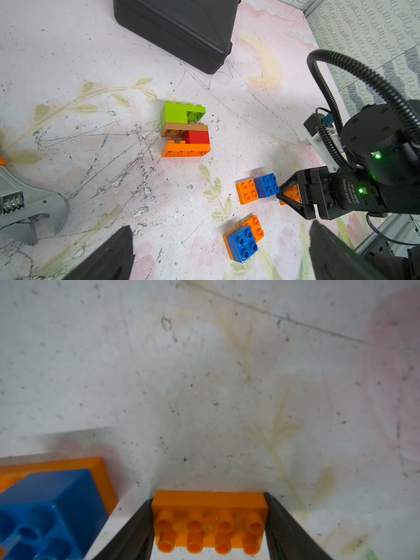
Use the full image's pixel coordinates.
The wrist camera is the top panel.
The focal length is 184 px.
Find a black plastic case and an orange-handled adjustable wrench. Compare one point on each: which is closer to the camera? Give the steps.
Black plastic case: at (177, 15), depth ≈ 28.4 cm
Orange-handled adjustable wrench: at (20, 207), depth ≈ 17.3 cm
Compare the depths: 17.3 < 28.4
Answer: orange-handled adjustable wrench
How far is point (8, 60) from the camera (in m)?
0.21
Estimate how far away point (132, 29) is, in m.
0.30
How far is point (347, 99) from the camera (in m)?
0.68
